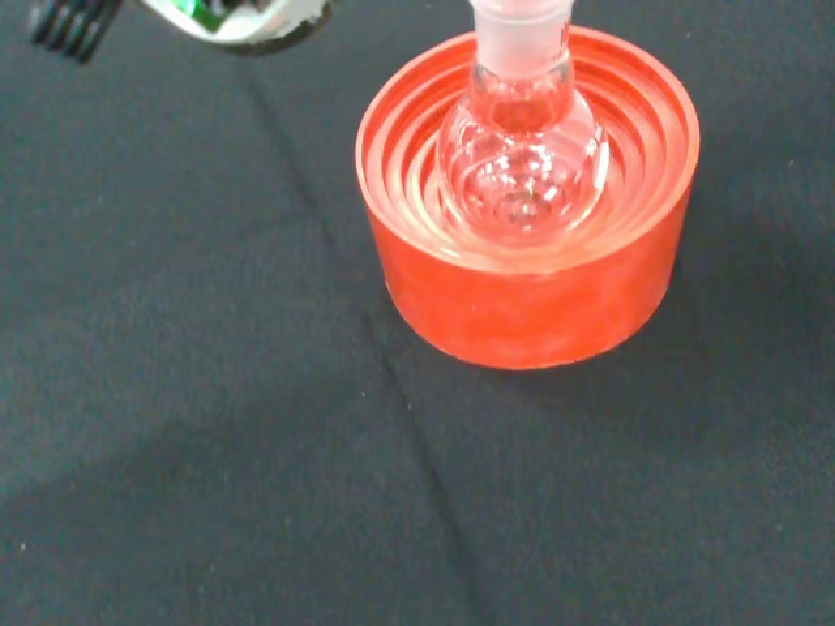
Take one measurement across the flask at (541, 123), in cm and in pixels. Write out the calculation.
Real span ≈ 4.2 cm
Opposite edges: (442, 123), (596, 123)
Span in pixels = 596 − 442 = 154 px
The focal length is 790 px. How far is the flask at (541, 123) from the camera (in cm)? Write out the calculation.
Distance = focal length × real span ÷ span in pixels = 790 × 4.2 ÷ 154 = 21.5 cm
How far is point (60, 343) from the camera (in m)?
0.264
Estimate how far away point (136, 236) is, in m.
0.287
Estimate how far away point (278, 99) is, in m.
0.320
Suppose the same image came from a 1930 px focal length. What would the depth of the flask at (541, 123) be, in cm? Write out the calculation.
Distance = focal length × real span ÷ span in pixels = 1930 × 4.2 ÷ 154 = 52.6 cm
